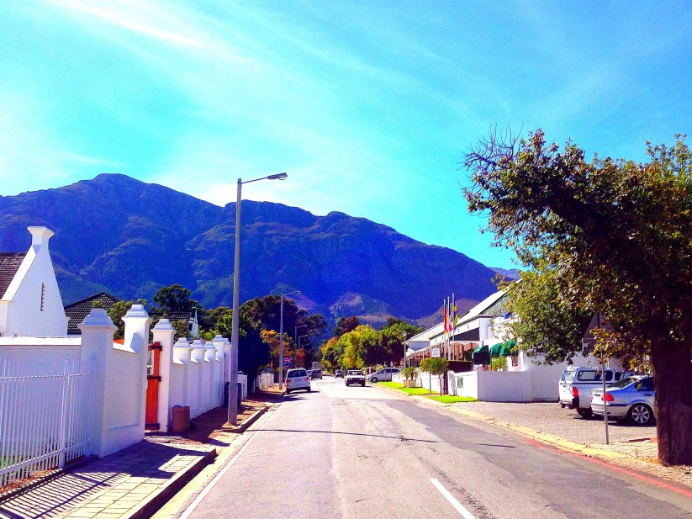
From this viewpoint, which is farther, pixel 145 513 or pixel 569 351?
pixel 569 351

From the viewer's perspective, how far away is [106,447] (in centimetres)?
1304

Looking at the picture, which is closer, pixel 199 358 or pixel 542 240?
pixel 542 240

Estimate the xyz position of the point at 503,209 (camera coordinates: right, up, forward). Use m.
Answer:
(2.90, 0.91, 12.83)

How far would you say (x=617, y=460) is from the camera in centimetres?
1395

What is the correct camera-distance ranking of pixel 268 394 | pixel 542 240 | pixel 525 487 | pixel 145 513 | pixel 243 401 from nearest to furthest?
pixel 145 513
pixel 525 487
pixel 542 240
pixel 243 401
pixel 268 394

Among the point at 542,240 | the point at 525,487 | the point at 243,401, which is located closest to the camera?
the point at 525,487

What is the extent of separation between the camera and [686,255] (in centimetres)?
1208

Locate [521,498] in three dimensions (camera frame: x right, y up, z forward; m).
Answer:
(2.42, -3.29, 9.48)

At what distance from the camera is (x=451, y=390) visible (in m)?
44.1

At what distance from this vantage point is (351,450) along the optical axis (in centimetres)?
1516

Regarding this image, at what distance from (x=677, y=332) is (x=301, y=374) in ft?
142

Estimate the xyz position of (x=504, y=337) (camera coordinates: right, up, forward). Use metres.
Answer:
(7.09, -3.50, 30.92)

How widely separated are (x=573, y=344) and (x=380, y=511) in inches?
783

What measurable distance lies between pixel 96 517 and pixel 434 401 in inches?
1217

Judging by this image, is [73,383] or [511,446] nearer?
[73,383]

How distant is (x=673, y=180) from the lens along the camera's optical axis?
1459 cm

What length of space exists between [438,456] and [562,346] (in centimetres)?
1441

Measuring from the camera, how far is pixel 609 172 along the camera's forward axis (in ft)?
42.1

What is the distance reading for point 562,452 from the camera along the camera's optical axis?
15.4 meters

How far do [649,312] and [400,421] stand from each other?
39.6 ft

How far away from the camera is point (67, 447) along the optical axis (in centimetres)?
1146

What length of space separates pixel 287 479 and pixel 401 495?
2507mm
